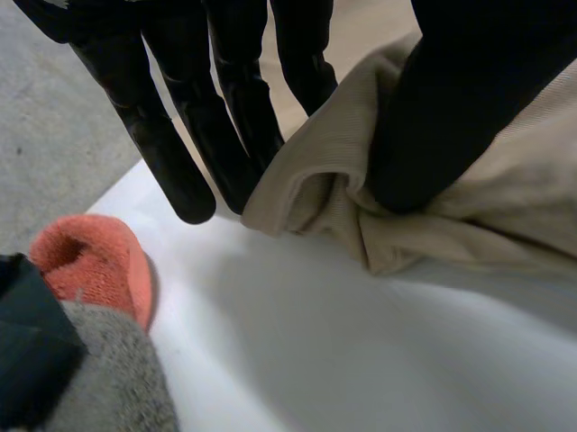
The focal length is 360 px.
What's the range from the camera to the grey cloth at (x=109, y=388)? In millimetres, please. Answer: roughly 130 mm
Range to point (x=96, y=381)? In millimetres, please. Answer: roughly 134 mm
Need depth of point (x=236, y=292) from the camera. In millimetres, please. Answer: roughly 157 mm
Estimate the camera's range to point (x=27, y=289). In millimetres, please. Answer: roughly 175 mm
what depth is point (x=132, y=386) at
In millimetres, please. Answer: roughly 131 mm
